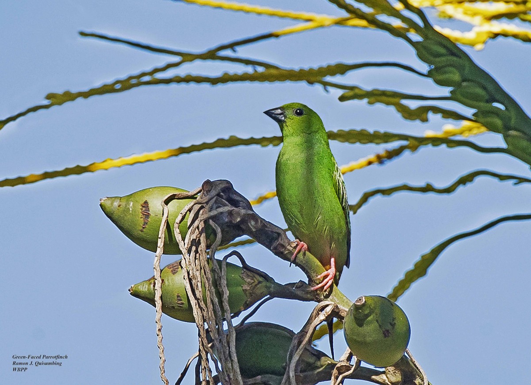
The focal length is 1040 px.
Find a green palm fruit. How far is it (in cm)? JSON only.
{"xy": [180, 301], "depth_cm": 41.2}
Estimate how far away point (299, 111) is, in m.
0.557
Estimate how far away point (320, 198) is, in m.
0.524
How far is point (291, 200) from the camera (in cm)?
51.5
